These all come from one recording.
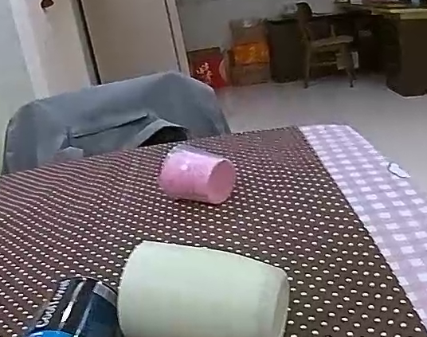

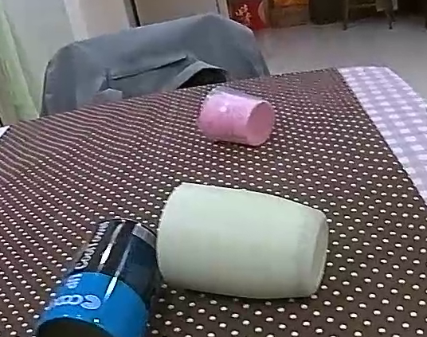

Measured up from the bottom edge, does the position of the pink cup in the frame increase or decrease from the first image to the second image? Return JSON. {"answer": "increase"}
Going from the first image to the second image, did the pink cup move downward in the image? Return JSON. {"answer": "no"}
